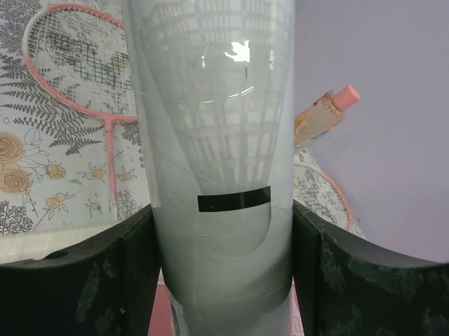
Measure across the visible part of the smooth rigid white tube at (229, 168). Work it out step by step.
Physical span ≈ 5.6 cm
Edge pixels: (146, 168), (292, 168)
Span in the image = 292 - 146 = 146 px
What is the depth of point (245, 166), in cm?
9.4
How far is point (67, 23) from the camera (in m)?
0.426
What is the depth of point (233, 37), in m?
0.084
